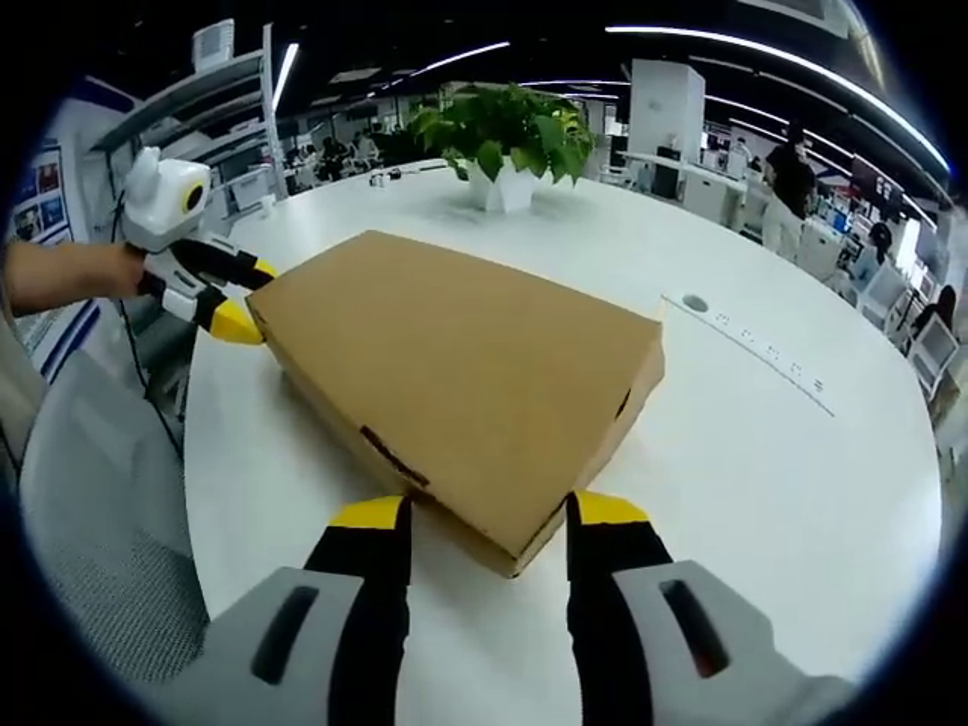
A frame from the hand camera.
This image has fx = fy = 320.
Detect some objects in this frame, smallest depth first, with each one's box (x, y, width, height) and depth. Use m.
1. green potted plant: [410, 85, 183, 127], 0.490 m
2. white office chair: [597, 165, 35, 23], 3.654 m
3. white office chair: [296, 163, 23, 26], 4.138 m
4. white office chair: [342, 142, 23, 35], 4.436 m

